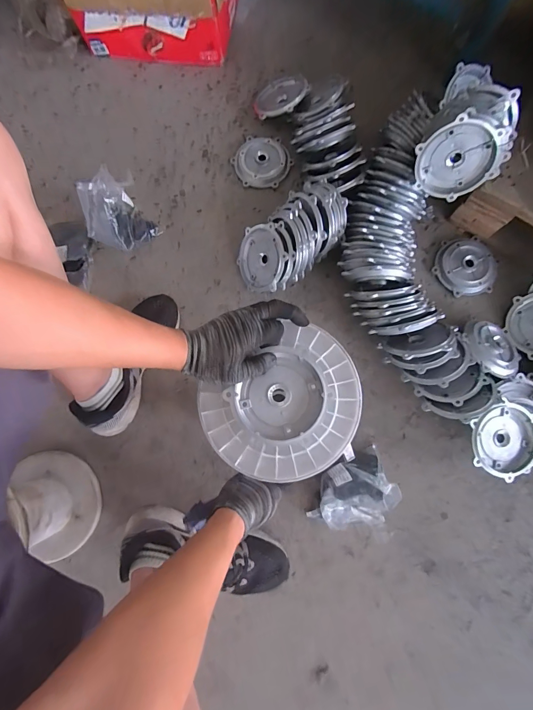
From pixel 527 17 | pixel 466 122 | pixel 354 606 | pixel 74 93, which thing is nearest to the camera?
pixel 466 122

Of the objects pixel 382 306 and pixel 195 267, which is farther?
pixel 195 267

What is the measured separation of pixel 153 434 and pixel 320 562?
15.94 inches

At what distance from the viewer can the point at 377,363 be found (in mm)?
694

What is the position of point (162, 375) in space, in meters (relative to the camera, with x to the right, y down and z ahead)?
(-0.214, 0.042, 0.689)

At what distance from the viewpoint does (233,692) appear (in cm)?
58.3

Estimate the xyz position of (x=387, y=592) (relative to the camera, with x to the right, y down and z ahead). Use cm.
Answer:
(22.4, 44.1, 62.3)

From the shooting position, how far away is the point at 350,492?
0.586 metres

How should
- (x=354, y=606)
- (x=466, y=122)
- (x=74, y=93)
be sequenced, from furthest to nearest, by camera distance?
(x=74, y=93) → (x=354, y=606) → (x=466, y=122)

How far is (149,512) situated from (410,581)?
498mm

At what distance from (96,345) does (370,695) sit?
2.485 ft

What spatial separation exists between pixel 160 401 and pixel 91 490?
0.728 feet

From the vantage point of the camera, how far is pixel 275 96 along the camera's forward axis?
79.4cm

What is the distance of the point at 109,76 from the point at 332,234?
0.746 metres

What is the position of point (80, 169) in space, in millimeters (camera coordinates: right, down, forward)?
(-462, -460, 833)

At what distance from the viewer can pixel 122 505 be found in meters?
0.650

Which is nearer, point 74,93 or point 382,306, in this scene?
point 382,306

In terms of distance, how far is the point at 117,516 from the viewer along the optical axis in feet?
2.134

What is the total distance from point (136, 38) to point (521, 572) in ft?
4.633

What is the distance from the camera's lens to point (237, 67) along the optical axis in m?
0.830

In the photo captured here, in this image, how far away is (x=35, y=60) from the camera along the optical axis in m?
0.881

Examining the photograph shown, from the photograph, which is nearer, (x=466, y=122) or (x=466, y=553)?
(x=466, y=122)

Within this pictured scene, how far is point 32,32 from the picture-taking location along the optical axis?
2.816 ft
